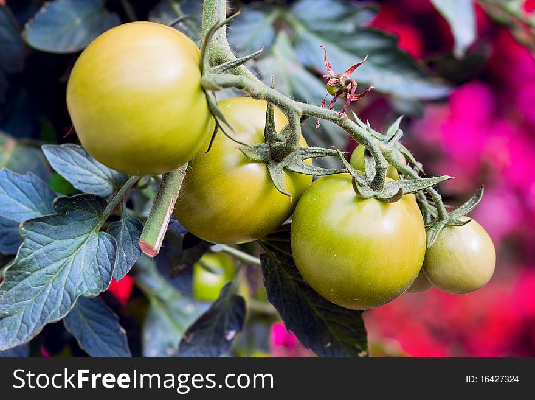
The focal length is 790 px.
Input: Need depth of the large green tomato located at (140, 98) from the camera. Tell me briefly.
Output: About 308 millimeters from the camera.
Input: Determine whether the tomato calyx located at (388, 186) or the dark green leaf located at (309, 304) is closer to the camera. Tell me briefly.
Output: The tomato calyx, it seems.
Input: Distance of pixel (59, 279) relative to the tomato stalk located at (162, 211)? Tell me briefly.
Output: Roughly 60 millimeters.
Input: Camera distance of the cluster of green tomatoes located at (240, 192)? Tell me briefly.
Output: I'd say 356 millimeters.
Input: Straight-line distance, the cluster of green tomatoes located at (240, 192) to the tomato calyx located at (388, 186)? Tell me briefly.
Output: Roughly 67 millimeters in a straight line.
